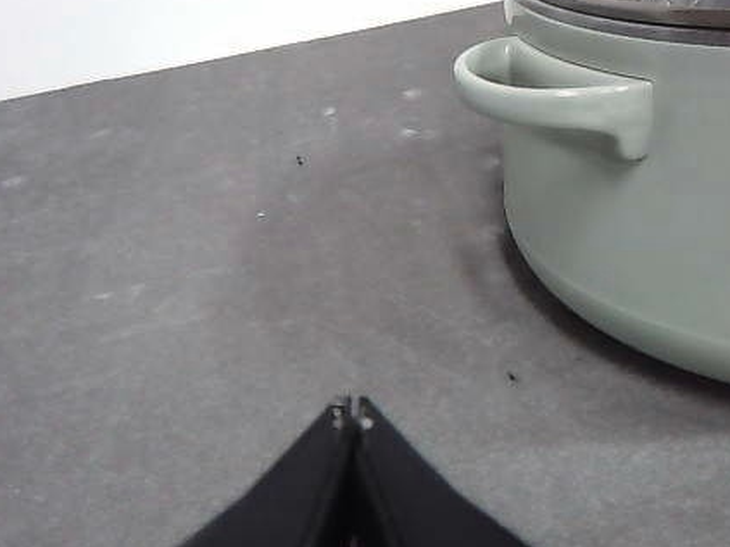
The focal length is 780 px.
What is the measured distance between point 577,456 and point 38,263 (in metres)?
0.323

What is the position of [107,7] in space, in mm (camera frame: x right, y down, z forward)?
(-235, -244, 713)

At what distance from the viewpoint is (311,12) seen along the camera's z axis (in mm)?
757

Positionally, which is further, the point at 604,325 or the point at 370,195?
the point at 370,195

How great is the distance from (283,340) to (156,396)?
6.0cm

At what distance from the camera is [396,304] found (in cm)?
36.2

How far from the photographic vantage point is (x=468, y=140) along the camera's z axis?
0.504m

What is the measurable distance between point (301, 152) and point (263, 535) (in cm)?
45.8

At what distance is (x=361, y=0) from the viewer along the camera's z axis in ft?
2.499

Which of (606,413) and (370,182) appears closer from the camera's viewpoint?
(606,413)

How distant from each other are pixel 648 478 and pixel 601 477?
0.57 inches

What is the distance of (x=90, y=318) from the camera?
39.2cm

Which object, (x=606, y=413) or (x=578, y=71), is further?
(x=606, y=413)

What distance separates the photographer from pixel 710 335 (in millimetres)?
255

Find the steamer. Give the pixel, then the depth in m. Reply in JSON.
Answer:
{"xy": [720, 232], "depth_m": 0.235}

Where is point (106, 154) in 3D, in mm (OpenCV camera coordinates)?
(-193, -89, 582)

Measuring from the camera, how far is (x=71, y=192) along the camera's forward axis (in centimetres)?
53.0

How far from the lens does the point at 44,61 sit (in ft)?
2.375
